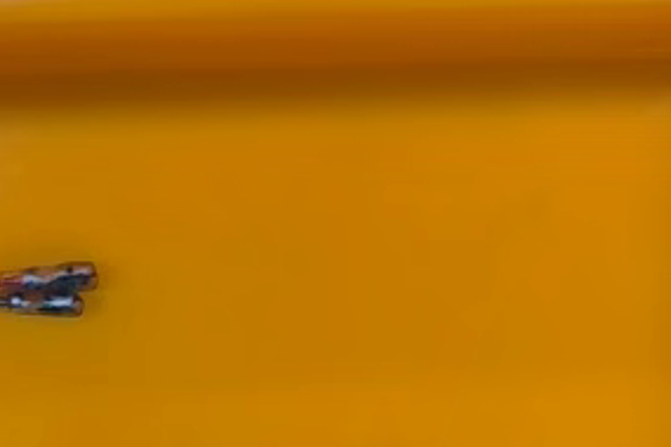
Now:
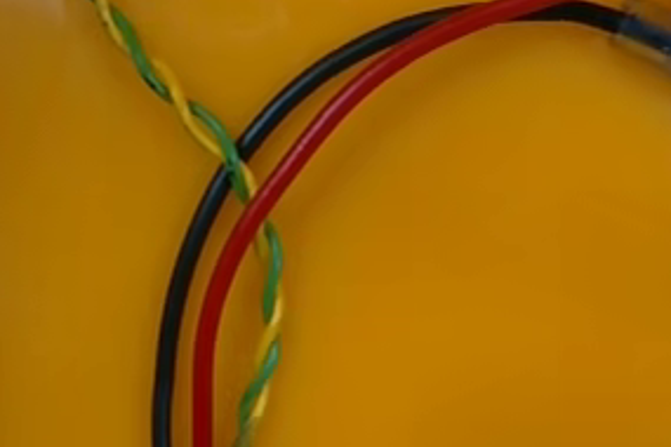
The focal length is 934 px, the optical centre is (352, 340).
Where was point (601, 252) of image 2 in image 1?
[27, 376]
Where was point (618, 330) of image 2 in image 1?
[47, 399]
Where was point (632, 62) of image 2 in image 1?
[3, 310]
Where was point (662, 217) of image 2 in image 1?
[41, 356]
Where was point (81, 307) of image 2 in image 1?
out of view
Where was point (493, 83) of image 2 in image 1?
out of view
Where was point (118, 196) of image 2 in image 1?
out of view
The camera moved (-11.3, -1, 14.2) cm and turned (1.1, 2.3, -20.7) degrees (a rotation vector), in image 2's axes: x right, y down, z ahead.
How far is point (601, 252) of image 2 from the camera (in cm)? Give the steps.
In image 1: (27, 376)
Lens distortion: small
With the camera's turn undone = (27, 376) rotated by (-1.1, -2.3, 20.7) degrees = (-10, 269)
Disparity in x = -10 - 601 = -611 px
Pixels from centre = -10 - 352 = -362 px
Depth = (focal length * move right - pixels from centre * move ahead) / disparity = (934 * (-11.3) - (-362) * 14.2) / (-611) = (-10554.2 - (-5140.4)) / (-611) = -5413.8 / (-611) = 8.9 cm
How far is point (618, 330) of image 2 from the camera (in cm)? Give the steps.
In image 1: (47, 399)
Lens distortion: small
With the camera's turn undone = (47, 399) rotated by (-1.1, -2.3, 20.7) degrees = (1, 298)
Disparity in x = 1 - 618 = -617 px
Pixels from centre = 1 - 352 = -351 px
Depth = (focal length * move right - pixels from centre * move ahead) / disparity = (934 * (-11.3) - (-351) * 14.2) / (-617) = (-10554.2 - (-4984.2)) / (-617) = -5570 / (-617) = 9.0 cm
